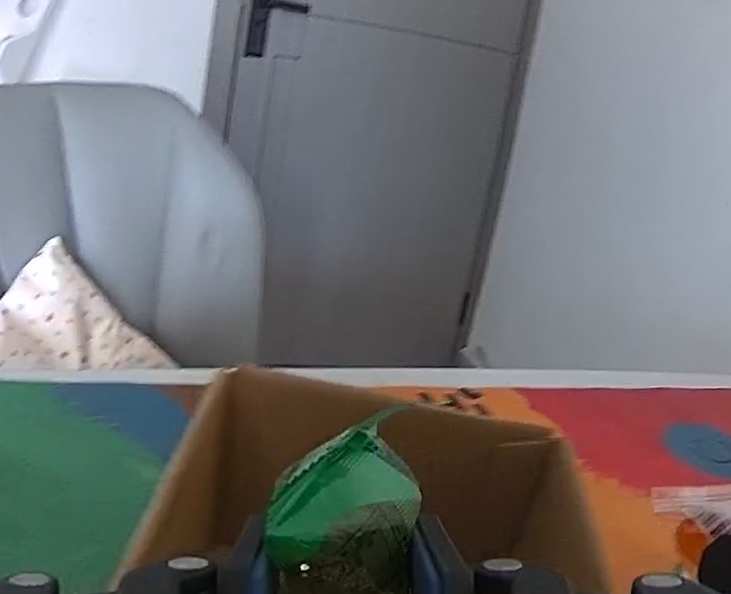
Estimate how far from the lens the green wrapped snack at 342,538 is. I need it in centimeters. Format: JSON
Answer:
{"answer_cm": 12.7}
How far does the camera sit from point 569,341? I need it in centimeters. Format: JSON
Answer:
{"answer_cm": 174.2}
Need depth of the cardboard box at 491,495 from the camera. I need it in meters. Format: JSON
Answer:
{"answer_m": 0.321}
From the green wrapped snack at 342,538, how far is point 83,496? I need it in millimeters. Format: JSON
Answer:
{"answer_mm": 287}
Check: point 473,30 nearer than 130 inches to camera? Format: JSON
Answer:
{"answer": true}
